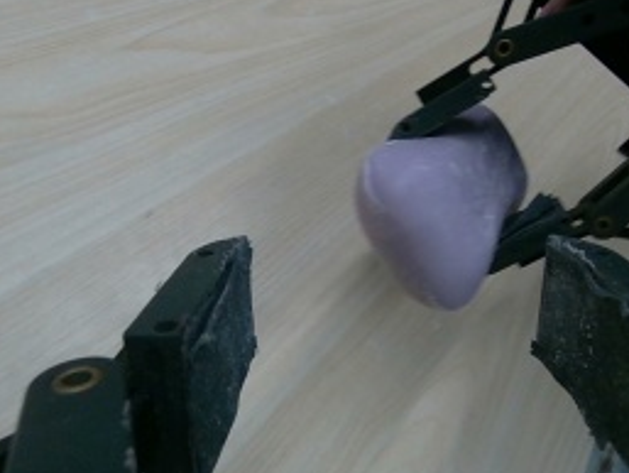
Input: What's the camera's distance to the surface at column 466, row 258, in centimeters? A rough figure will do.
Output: Around 15 centimeters.
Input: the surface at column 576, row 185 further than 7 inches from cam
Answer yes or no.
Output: yes
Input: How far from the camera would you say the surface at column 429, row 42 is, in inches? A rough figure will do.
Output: I'd estimate 14 inches.
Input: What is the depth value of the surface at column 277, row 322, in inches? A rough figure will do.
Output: Estimated at 8 inches.
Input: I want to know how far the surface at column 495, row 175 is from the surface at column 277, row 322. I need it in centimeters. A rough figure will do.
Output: Somewhere around 9 centimeters.
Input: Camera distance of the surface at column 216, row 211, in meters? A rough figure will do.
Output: Looks like 0.21 meters.
